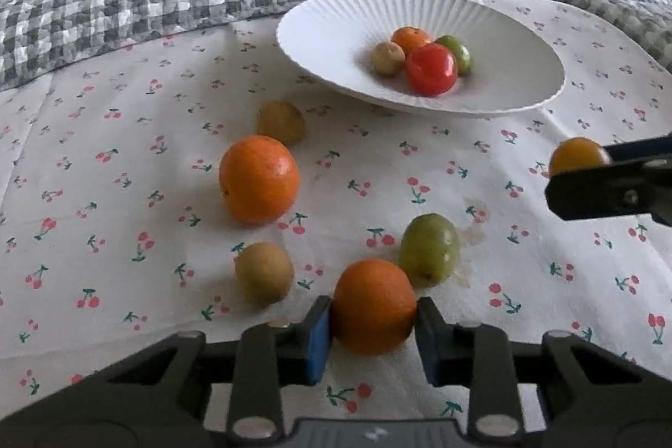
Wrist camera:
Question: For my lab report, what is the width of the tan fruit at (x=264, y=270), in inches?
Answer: 0.9 inches

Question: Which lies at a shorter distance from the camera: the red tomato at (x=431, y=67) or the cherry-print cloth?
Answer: the cherry-print cloth

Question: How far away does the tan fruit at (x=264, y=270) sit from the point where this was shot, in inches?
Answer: 6.4 inches

